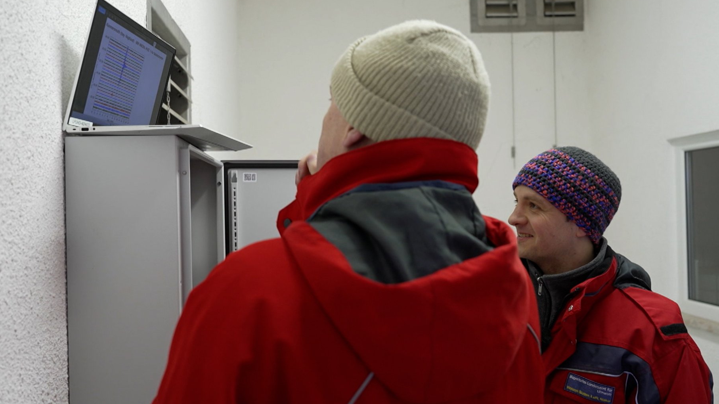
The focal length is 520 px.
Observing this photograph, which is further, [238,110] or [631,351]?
[238,110]

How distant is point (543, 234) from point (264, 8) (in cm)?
320

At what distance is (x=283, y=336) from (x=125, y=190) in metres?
0.67

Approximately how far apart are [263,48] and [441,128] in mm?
3469

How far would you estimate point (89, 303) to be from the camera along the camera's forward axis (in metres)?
1.05

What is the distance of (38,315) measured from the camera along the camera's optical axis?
0.93 meters

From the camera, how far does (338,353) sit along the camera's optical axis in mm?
557

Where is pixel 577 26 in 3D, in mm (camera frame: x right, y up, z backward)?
(1659, 1335, -3928)

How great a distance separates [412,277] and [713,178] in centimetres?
291

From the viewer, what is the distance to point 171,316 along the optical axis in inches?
41.9

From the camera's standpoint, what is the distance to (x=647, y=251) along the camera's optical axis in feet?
10.7

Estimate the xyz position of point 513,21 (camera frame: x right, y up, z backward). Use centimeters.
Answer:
(116, 136, -390)

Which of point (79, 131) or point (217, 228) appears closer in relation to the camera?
point (79, 131)

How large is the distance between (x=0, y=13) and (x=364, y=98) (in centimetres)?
62

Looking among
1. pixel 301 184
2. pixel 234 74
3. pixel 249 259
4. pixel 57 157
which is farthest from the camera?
pixel 234 74

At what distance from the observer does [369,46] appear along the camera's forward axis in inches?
25.4

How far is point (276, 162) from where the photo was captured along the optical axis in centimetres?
182

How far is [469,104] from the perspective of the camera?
65 cm

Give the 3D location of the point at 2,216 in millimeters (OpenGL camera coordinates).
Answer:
(-558, -22, -820)

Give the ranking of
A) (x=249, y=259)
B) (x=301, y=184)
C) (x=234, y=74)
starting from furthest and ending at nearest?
1. (x=234, y=74)
2. (x=301, y=184)
3. (x=249, y=259)

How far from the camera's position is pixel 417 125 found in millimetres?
617

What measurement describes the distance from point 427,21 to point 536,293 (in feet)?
2.89

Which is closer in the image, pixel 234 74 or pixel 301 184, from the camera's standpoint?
pixel 301 184
